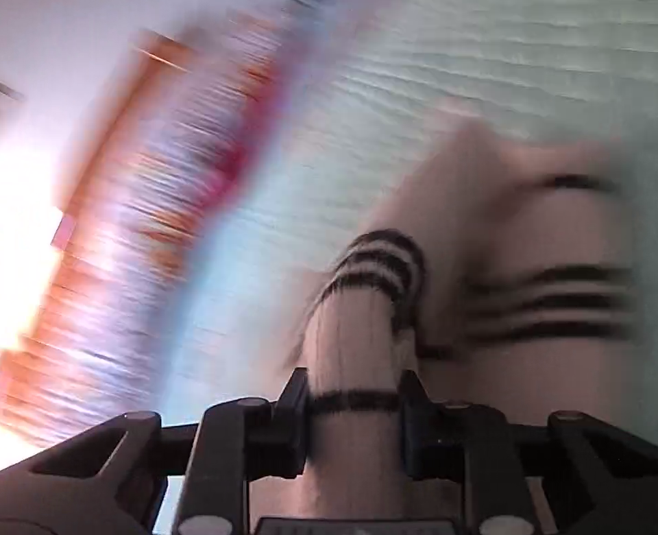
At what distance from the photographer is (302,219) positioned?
0.516 metres

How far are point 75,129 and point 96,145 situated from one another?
221mm

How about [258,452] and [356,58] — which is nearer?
[258,452]

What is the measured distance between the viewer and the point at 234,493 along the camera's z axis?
0.065 metres

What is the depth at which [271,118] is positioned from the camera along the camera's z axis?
107.7 centimetres

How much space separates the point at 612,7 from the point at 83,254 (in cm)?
120.4

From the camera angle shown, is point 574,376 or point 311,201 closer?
point 574,376

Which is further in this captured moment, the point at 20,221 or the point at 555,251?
the point at 20,221

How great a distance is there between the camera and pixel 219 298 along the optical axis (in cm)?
78.0

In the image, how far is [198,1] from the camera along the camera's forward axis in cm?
200.2

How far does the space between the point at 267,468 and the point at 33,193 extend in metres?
1.756

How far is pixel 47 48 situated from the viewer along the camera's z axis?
1650mm

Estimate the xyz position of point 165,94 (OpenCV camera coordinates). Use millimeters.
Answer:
(-429, -446, 1242)

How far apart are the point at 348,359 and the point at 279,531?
53mm

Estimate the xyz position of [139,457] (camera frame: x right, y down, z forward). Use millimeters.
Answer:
(-29, 29, 71)

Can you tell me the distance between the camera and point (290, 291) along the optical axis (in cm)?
46.3

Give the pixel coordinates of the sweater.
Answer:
[358,333]

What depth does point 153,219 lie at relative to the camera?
1120 mm
